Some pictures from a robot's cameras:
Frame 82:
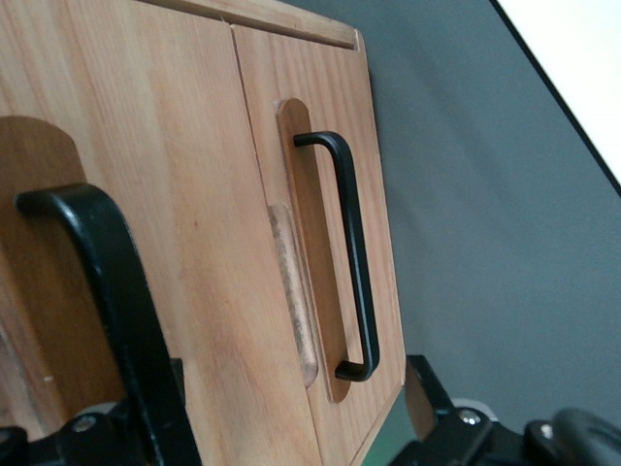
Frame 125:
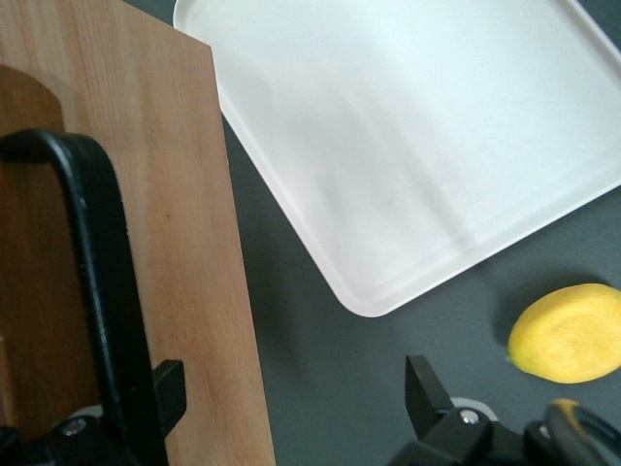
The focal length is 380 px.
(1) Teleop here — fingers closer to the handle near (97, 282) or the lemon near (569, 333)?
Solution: the handle
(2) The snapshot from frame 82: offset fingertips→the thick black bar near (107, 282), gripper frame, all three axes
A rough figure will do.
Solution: left by 45 mm / up by 47 mm / back by 51 mm
